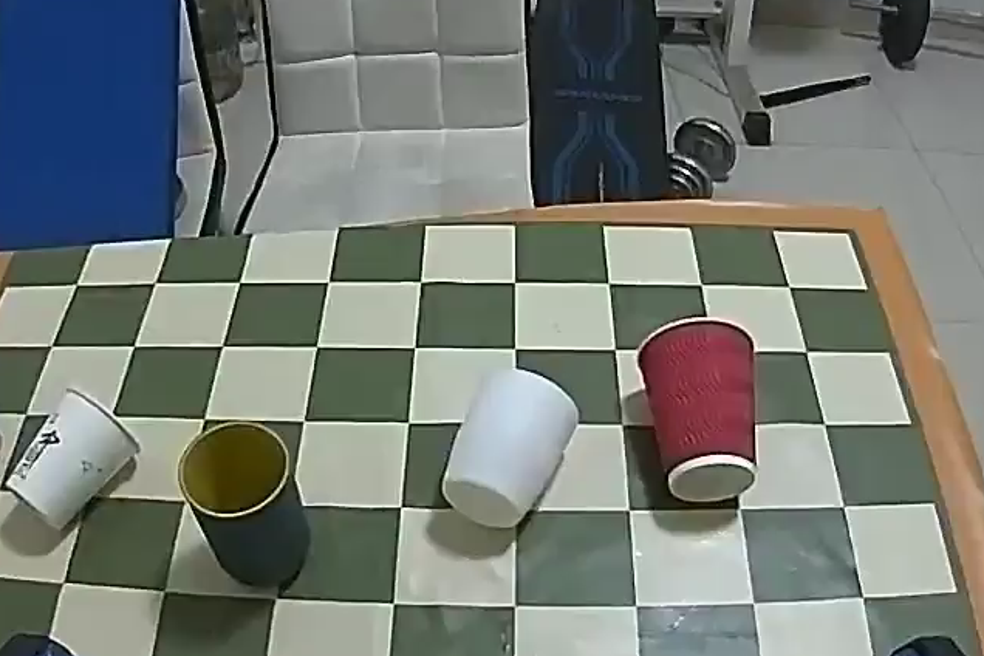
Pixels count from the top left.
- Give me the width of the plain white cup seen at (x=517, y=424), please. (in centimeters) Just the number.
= 7.0
